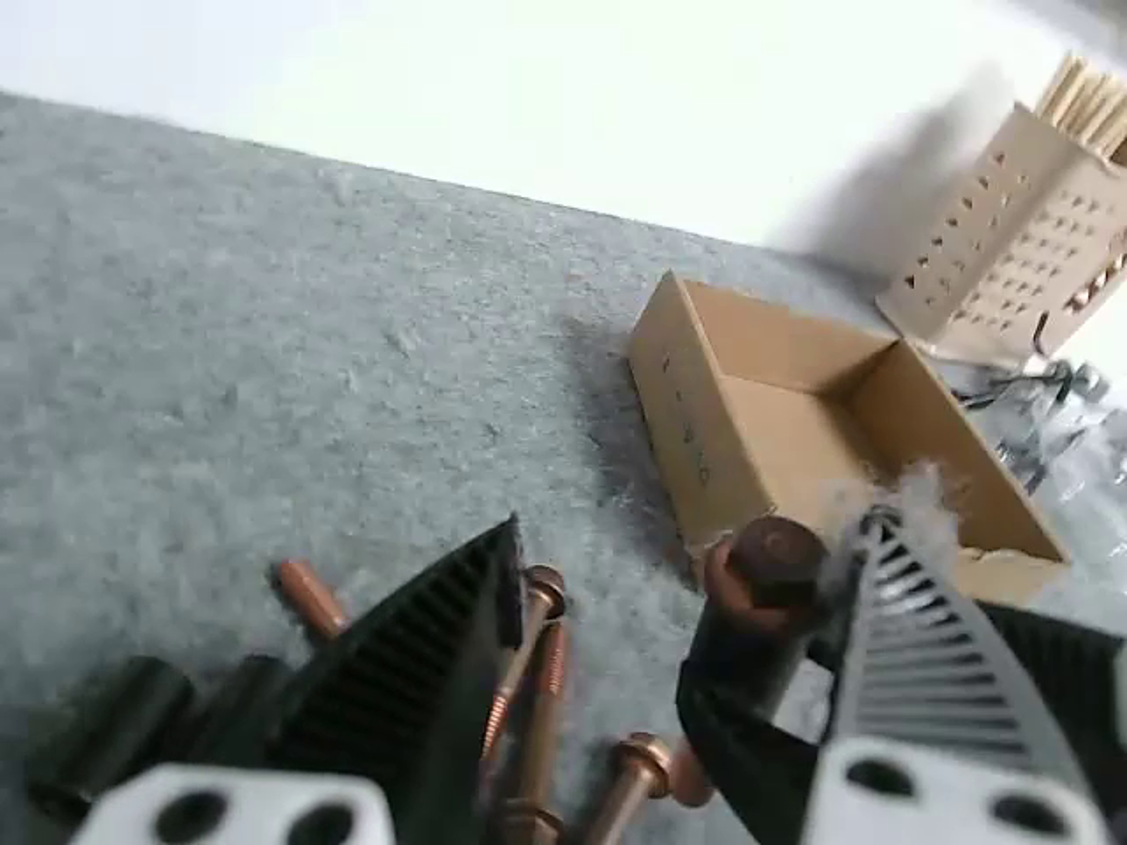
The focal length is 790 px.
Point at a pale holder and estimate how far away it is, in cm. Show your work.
Location: (1038, 212)
Edges: (955, 358), (1088, 148)
Span in the image = sqrt((1088 - 955)^2 + (358 - 148)^2) = 249 px
Physical span: about 15.7 cm
Depth = focal length * physical span / span in the image = 790 * 15.7 / 249 = 49.8 cm
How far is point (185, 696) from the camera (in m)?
0.188
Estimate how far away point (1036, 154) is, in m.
0.505
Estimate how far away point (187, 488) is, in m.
0.245
